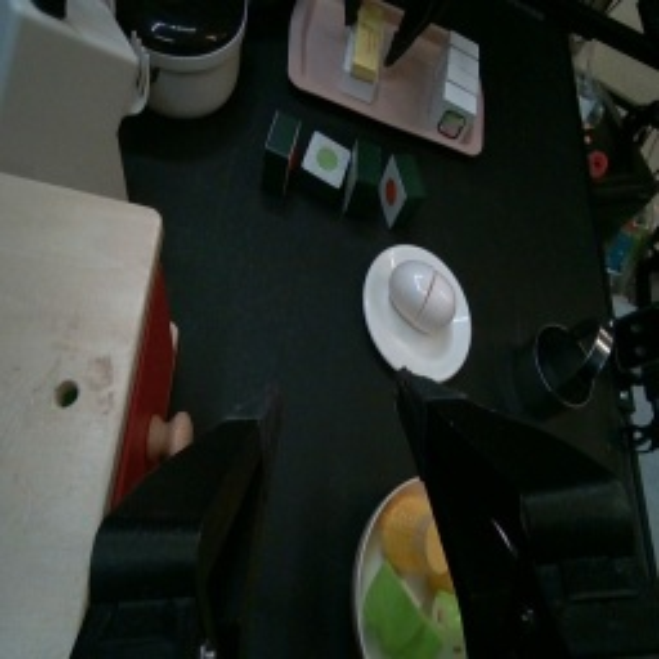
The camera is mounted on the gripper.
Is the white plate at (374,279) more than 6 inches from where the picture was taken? yes
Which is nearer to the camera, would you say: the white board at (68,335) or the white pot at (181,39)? the white board
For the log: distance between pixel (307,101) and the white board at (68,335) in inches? 12 inches
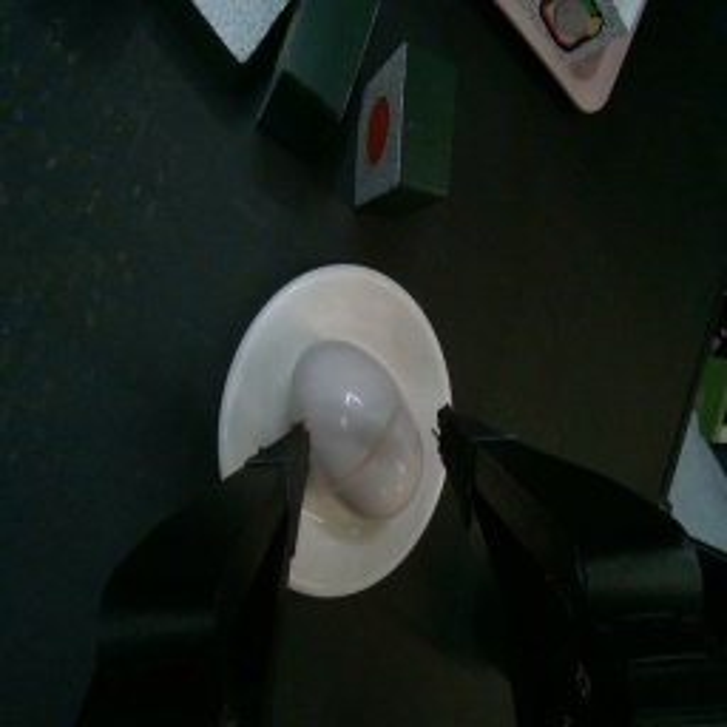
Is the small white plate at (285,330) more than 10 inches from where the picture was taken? no
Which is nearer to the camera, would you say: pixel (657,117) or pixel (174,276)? pixel (174,276)
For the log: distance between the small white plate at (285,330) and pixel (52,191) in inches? 4 inches
